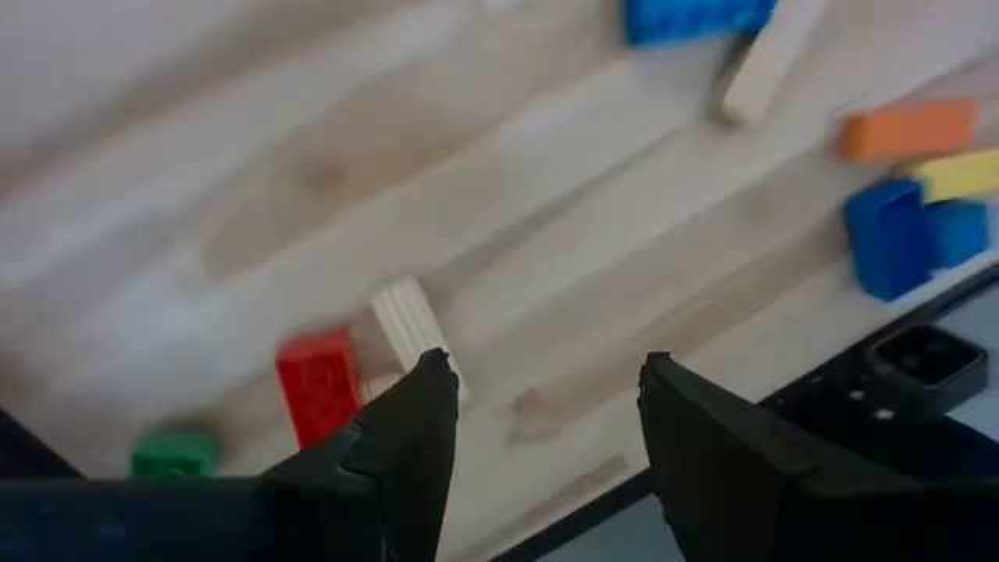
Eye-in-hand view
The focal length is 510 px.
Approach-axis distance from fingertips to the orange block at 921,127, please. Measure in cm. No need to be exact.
about 19 cm
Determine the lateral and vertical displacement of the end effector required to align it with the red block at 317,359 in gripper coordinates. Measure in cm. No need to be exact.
left: 10 cm; down: 6 cm
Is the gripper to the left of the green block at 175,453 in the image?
no
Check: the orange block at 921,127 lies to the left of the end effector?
no
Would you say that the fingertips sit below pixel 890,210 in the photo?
yes
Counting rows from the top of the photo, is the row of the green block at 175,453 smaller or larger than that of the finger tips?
larger
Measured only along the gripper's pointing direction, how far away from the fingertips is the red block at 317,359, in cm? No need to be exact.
about 11 cm
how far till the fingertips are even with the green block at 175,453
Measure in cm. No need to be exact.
about 10 cm
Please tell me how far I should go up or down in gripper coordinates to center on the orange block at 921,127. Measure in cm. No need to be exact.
up: 4 cm
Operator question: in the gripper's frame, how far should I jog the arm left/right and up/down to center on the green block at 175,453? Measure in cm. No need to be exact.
left: 17 cm; down: 10 cm
